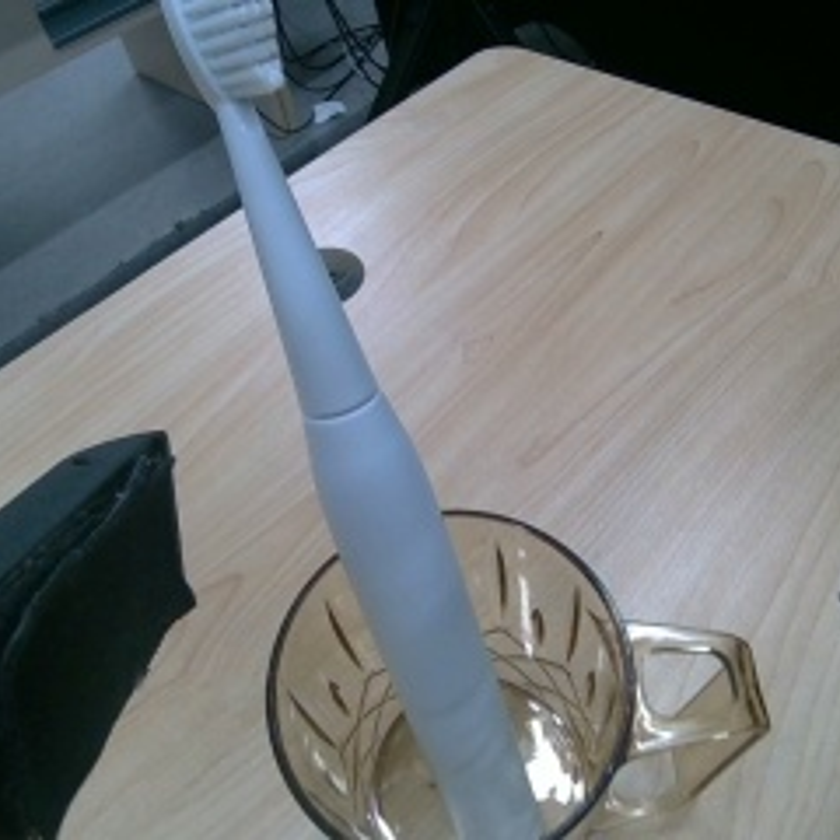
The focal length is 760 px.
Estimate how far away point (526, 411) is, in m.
0.33
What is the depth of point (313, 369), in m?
0.14
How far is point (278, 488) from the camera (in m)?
0.32
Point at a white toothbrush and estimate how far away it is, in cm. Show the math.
Pixel: (376, 495)
Endpoints: (304, 433), (387, 405)
Apparent size = sqrt((387 - 304)^2 + (433 - 405)^2) = 88 px
Real size ≈ 1.7 cm
Distance from the camera = focal length * real size / apparent size = 760 * 1.7 / 88 = 14.7 cm
